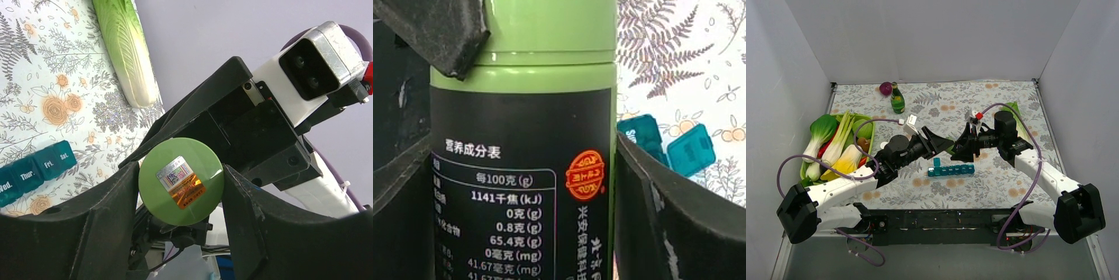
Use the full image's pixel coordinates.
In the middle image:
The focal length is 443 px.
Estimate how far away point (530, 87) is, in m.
0.09
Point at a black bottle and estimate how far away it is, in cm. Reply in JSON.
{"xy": [514, 112], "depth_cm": 9.4}
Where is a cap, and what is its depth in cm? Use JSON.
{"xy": [547, 16], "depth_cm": 9.2}
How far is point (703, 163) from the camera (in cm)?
28.1
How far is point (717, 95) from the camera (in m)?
0.34
